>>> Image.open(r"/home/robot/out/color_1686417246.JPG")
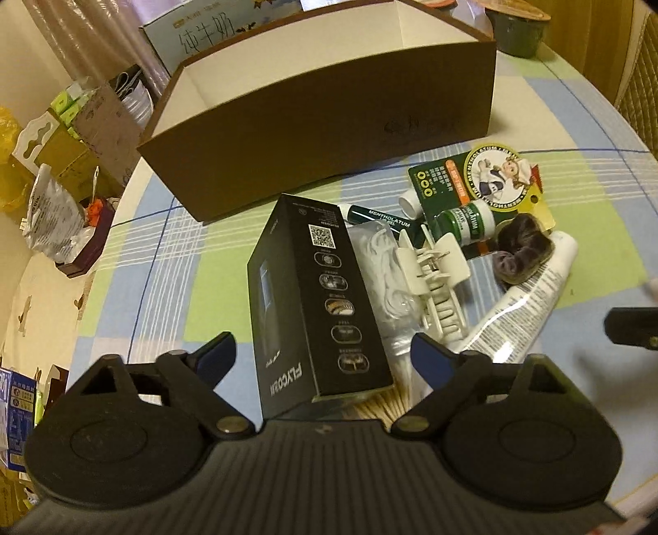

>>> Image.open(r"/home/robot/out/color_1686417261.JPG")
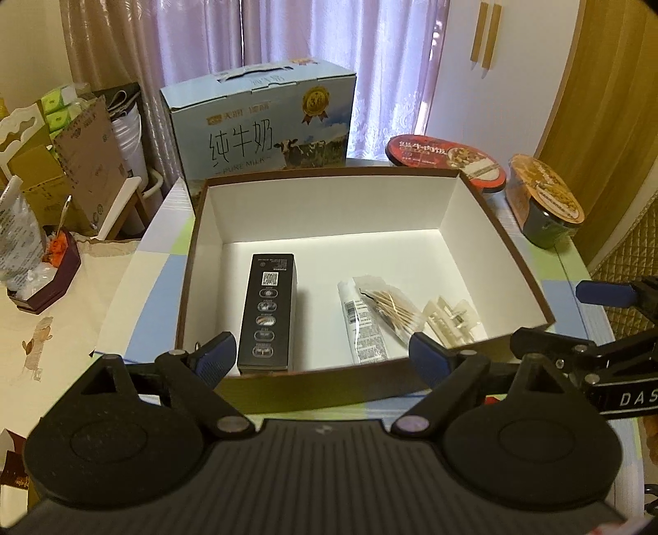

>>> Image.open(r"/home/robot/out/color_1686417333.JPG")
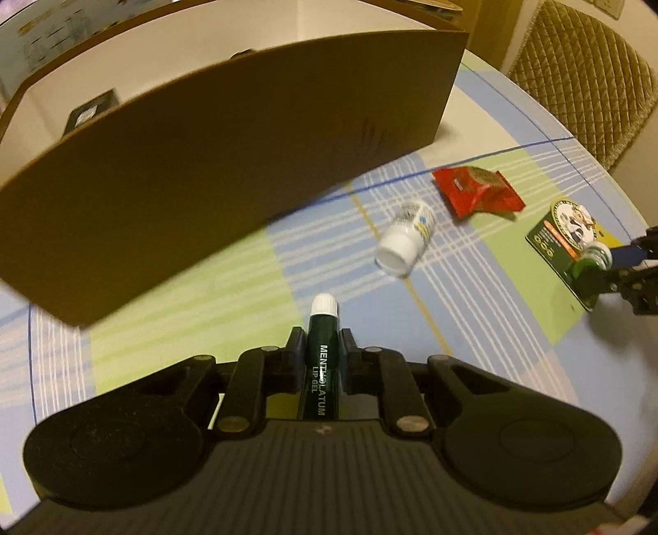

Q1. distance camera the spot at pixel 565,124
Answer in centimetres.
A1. 56.1 cm

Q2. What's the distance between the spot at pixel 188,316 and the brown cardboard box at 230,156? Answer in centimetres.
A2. 9.7 cm

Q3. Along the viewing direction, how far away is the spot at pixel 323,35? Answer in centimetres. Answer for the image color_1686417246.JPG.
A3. 35.8 cm

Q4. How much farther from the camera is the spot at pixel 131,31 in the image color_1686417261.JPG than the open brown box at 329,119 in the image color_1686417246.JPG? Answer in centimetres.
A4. 61.2 cm

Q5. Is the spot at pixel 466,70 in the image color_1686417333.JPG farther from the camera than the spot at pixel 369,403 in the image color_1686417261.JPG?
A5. yes

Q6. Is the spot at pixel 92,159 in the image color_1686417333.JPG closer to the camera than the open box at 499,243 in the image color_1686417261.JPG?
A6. yes

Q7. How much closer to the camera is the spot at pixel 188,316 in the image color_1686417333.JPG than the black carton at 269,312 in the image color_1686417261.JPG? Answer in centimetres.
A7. 9.7 cm

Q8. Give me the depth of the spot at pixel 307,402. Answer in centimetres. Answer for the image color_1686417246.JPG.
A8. 12.5 cm

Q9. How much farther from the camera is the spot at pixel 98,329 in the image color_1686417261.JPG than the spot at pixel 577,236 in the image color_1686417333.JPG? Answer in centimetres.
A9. 38.6 cm

